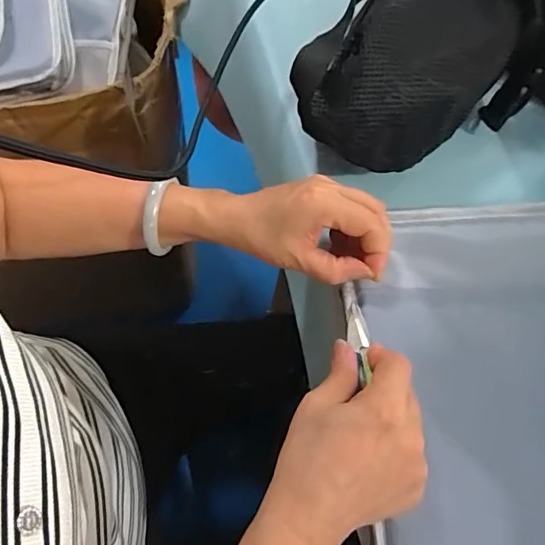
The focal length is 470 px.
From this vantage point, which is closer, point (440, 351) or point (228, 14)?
point (440, 351)

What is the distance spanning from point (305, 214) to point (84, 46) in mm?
441

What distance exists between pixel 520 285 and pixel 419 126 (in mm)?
147

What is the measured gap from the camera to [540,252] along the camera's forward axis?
39.2cm

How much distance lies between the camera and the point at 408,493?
0.266m

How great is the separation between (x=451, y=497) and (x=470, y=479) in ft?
0.058

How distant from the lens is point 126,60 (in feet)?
2.179

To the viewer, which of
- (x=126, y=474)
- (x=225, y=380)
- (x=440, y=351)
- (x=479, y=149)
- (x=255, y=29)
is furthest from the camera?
(x=225, y=380)

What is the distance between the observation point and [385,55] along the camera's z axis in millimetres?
378

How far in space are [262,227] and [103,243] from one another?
0.138 meters

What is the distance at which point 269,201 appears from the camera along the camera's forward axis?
0.346 m

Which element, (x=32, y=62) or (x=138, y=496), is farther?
(x=32, y=62)

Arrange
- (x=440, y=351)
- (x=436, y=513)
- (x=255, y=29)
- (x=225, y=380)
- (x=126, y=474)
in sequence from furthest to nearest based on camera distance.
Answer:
(x=225, y=380), (x=255, y=29), (x=126, y=474), (x=440, y=351), (x=436, y=513)

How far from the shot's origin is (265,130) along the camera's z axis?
1.843 feet

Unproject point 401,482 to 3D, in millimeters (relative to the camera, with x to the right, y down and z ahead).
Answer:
(72, 119, 262)

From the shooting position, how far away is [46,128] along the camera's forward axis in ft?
1.670

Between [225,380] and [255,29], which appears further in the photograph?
[225,380]

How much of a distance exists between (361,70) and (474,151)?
0.155 metres

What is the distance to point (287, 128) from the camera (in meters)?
0.541

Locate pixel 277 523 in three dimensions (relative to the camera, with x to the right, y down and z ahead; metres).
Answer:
(0.002, 0.138, 0.249)

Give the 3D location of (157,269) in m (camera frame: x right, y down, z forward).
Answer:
(-0.237, -0.002, 0.950)

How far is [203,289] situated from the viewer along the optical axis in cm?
99.9
